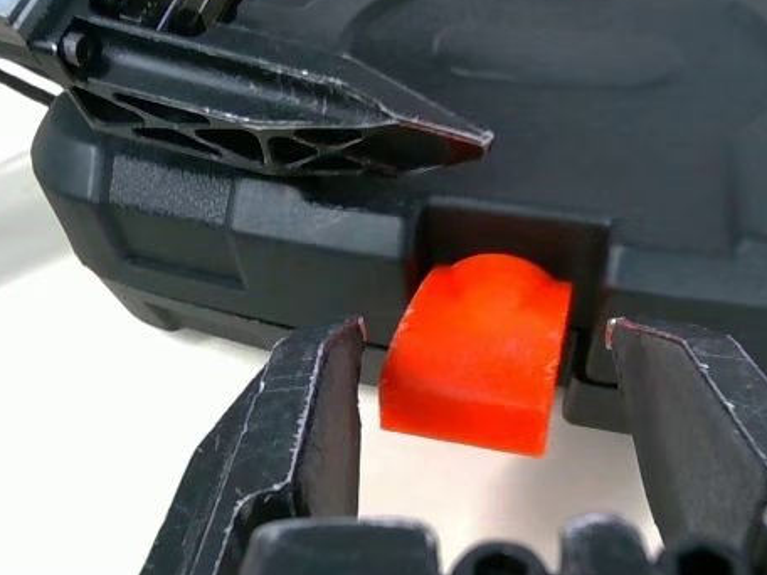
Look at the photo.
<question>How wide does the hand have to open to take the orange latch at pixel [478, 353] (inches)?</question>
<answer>1.2 in</answer>
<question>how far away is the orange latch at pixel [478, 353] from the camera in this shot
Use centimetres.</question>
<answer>11.5 cm</answer>
